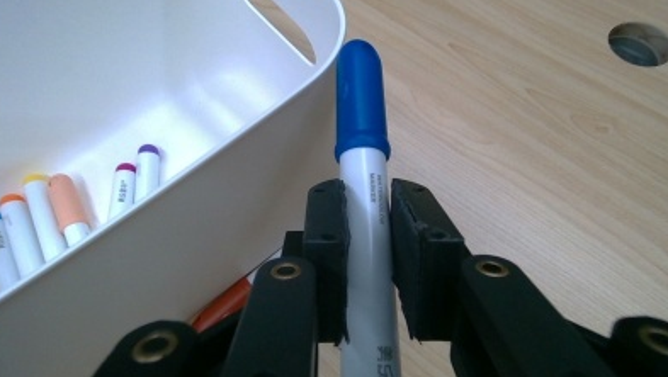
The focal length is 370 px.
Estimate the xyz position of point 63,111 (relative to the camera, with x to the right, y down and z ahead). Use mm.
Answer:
(-193, -55, 260)

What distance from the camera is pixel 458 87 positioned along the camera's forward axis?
298mm

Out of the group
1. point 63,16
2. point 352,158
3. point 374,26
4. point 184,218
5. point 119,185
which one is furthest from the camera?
point 374,26

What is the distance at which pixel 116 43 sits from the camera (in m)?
0.25

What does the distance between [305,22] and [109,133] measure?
19.9 centimetres

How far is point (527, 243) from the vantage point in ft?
0.81

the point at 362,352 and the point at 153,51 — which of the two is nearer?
the point at 362,352

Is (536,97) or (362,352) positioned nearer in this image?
(362,352)

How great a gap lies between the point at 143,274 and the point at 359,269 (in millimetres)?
101

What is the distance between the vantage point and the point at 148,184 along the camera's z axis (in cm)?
27.0

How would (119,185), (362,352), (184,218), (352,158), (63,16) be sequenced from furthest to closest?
1. (119,185)
2. (63,16)
3. (184,218)
4. (352,158)
5. (362,352)

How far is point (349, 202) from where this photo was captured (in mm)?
104

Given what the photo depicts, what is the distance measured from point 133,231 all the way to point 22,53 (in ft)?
0.61

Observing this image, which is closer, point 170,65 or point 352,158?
point 352,158

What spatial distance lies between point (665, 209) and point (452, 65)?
0.18m

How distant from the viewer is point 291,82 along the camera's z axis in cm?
24.2

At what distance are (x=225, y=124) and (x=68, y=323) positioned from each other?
0.601ft

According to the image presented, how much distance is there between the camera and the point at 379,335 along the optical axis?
0.281 ft

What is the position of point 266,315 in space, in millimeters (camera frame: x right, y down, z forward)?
(-11, 21, 61)

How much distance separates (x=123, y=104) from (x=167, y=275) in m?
0.18

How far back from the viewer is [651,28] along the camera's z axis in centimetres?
31.0

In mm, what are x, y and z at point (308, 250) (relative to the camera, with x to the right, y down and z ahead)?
(-5, 13, 76)

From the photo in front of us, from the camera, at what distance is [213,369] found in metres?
0.07
